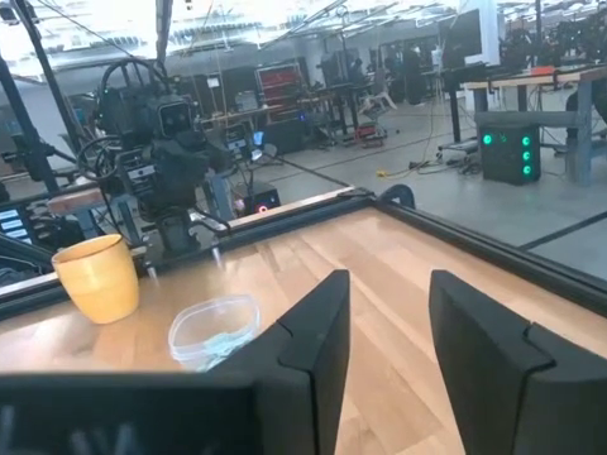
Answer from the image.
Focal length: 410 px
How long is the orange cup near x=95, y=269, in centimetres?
Approximately 11.9 cm.
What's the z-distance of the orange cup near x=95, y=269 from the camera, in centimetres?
Approximately 51.9 cm.
